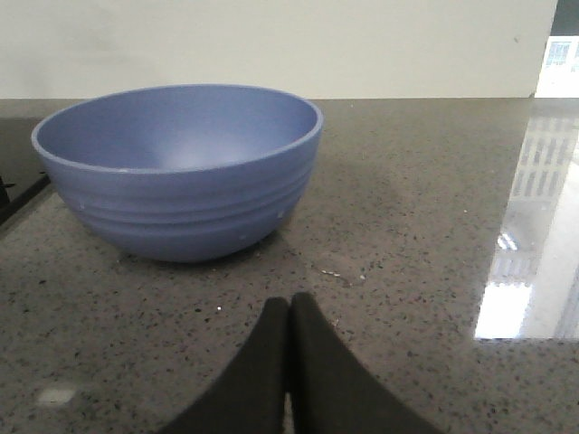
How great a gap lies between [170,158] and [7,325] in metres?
0.146

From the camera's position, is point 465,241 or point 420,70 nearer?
point 465,241

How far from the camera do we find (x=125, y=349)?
19.3 centimetres

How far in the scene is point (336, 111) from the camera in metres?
0.507

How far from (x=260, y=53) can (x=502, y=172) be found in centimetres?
31.3

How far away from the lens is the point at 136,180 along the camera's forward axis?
0.178 m

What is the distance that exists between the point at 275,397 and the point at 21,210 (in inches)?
11.84

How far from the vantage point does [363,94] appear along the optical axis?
21.86 inches

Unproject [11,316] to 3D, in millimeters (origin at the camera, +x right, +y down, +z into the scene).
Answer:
(-134, 52, 213)

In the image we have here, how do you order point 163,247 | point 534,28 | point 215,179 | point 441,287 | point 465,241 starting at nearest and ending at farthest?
point 215,179, point 163,247, point 441,287, point 465,241, point 534,28

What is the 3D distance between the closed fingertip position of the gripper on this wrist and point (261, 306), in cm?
10.1

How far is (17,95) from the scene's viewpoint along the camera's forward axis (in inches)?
22.05

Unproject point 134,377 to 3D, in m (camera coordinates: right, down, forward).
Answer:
(-0.064, 0.069, 0.180)

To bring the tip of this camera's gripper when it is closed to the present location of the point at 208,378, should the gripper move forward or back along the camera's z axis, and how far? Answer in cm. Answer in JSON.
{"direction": "forward", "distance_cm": 6.2}

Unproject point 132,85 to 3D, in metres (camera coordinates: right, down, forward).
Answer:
(-0.199, -0.151, 0.552)

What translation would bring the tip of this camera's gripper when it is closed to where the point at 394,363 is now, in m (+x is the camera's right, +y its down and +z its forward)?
(0.042, 0.033, 0.068)

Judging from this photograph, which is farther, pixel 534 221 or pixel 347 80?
pixel 347 80

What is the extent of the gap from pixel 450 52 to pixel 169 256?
450 mm

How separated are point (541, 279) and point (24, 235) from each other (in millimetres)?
301

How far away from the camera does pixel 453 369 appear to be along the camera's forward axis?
18.3 centimetres

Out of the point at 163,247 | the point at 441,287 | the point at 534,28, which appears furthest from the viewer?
the point at 534,28

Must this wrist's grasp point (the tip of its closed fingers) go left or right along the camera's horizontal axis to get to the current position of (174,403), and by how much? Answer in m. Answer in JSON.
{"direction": "left", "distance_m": 0.046}

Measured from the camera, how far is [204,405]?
0.068 meters

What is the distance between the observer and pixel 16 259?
254 millimetres

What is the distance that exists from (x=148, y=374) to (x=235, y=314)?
4.7 cm

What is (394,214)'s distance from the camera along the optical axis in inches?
11.70
